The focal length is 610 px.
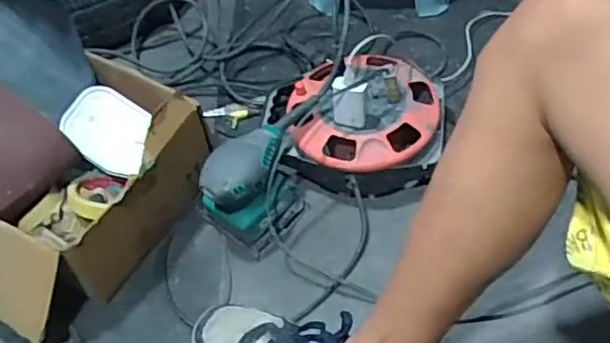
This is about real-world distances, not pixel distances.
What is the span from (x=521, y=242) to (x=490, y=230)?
0.036 m

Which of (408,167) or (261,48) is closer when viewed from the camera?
(408,167)

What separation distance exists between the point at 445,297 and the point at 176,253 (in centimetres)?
40.5

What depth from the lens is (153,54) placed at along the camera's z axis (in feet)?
3.375

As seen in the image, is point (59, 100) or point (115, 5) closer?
point (59, 100)

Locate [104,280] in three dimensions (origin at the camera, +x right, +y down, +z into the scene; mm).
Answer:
(-234, 127, 711)

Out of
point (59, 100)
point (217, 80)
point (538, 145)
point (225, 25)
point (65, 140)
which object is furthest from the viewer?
point (225, 25)

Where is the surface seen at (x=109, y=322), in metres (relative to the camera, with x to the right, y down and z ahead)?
(-0.248, 0.192, 0.774)

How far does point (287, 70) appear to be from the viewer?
986 mm

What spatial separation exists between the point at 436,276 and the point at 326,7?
0.676 m

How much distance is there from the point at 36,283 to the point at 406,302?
410 mm

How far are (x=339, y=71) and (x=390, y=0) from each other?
16.68 inches

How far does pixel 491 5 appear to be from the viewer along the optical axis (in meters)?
1.045

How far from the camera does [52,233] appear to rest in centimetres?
74.2

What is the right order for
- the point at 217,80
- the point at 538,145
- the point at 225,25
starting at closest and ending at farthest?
the point at 538,145
the point at 217,80
the point at 225,25

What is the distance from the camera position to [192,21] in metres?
1.058

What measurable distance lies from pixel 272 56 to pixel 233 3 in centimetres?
18.4

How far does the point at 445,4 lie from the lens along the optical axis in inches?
41.20

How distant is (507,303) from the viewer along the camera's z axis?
0.724m

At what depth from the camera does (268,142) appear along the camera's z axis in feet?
2.450

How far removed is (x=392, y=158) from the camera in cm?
77.5

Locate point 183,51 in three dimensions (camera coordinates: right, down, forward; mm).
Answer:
(-203, -201, 1018)
